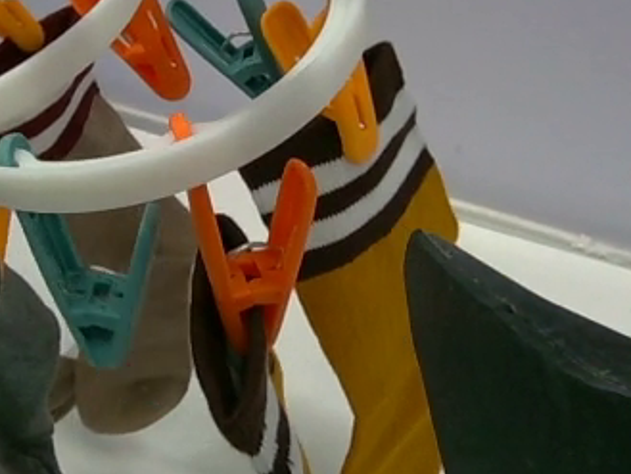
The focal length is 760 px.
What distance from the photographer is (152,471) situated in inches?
22.06

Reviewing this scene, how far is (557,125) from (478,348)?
50.6cm

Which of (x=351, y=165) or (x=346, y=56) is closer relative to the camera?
(x=346, y=56)

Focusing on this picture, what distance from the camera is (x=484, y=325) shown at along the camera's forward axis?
0.110 metres

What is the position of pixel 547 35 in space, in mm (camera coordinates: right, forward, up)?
(158, 527, 138)

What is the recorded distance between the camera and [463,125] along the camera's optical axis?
2.066 feet

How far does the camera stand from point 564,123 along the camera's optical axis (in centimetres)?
57.9

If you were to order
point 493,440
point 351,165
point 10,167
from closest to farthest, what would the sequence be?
point 493,440
point 10,167
point 351,165

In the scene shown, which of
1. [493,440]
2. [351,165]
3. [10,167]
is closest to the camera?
[493,440]

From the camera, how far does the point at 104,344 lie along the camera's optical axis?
20.2 cm

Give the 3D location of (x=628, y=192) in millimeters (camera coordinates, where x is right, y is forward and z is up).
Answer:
(234, 600, 35)

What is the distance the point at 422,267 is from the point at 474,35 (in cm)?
45.1

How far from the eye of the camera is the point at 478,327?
0.113 m

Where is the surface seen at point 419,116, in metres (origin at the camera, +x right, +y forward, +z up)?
(0.086, 0.647, 0.103)

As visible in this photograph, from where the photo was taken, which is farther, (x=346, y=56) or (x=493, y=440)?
(x=346, y=56)

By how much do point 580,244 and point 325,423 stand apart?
10.00 inches

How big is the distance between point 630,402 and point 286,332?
1.817ft

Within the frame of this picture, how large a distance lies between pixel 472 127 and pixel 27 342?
16.62 inches

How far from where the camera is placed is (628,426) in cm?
7.3

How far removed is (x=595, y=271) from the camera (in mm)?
623

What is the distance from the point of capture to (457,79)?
0.597m

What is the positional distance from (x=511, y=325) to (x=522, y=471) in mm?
18
